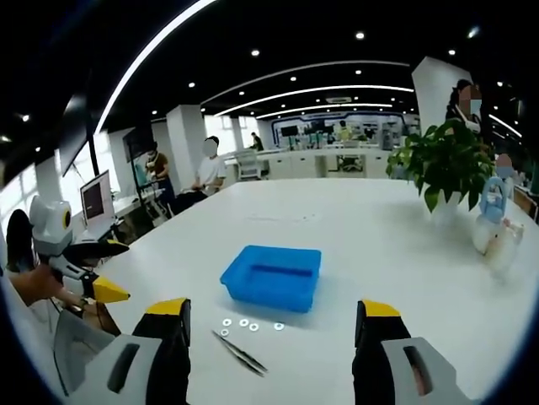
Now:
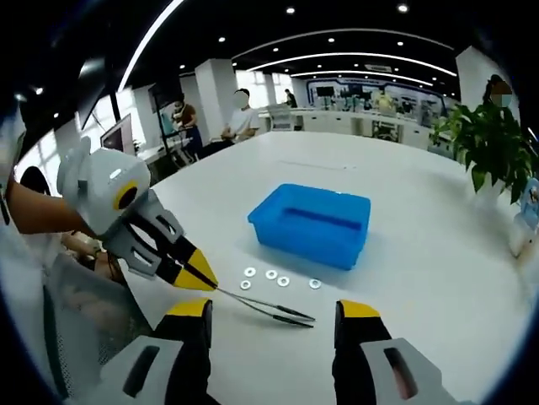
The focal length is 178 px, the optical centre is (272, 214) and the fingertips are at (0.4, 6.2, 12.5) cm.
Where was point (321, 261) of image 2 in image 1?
[282, 308]
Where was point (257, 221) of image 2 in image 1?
[228, 282]
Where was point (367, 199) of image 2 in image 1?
[318, 251]
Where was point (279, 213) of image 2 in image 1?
[246, 271]
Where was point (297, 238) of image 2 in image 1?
[260, 293]
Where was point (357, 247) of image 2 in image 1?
[307, 295]
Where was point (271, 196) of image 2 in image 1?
[238, 257]
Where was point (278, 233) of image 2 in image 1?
[245, 290]
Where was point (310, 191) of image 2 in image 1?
[270, 250]
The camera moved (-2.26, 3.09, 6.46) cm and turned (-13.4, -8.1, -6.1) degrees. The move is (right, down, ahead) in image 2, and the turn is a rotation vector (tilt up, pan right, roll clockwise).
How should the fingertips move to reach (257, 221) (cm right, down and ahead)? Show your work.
Match in image 1: (228, 282)
Lens distortion: too large to triangulate
Depth ~ 25.0 cm
Right of the camera = (x - centre x) * depth / focal length = (257 - 272) * 25.0 / 178 = -2.1 cm
Down from the camera = (y - centre y) * depth / focal length = (221 - 214) * 25.0 / 178 = 1.0 cm
Offset = (right, down, depth) - fingertips = (-2.1, 1.0, 25.0) - (0.4, 6.2, 12.5) = (-2.5, -5.2, 12.5) cm
Would the fingertips close on that exact spot? no
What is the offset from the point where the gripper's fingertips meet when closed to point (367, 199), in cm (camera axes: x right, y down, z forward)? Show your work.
Match in image 1: (318, 251)
Lens distortion: too large to triangulate
Depth ~ 25.8 cm
Right of the camera ~ 15.4 cm
Down from the camera ~ -2.4 cm
Offset = (right, down, depth) - fingertips = (15.4, -2.4, 25.8) - (0.4, 6.2, 12.5) = (15.0, -8.6, 13.3) cm
Would the fingertips close on that exact spot? no
